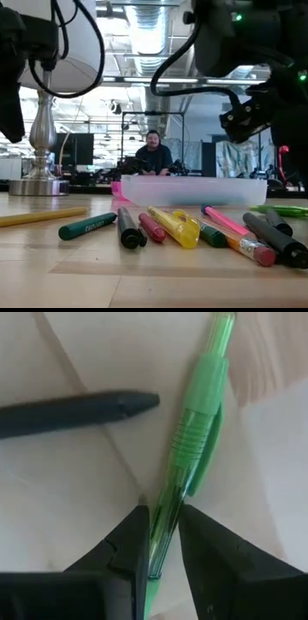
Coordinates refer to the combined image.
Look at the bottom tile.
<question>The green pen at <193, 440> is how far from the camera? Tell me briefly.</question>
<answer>About 9.4 centimetres from the camera.</answer>
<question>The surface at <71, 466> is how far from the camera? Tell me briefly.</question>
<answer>About 9.5 centimetres from the camera.</answer>
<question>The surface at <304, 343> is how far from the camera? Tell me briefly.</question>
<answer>About 9.3 centimetres from the camera.</answer>
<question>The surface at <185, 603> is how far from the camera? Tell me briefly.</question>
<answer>About 12.9 centimetres from the camera.</answer>
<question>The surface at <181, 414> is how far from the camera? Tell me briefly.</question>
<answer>About 9.4 centimetres from the camera.</answer>
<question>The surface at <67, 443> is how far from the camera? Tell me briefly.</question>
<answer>About 9.2 centimetres from the camera.</answer>
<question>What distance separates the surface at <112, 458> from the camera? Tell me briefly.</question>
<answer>9.6 centimetres, roughly.</answer>
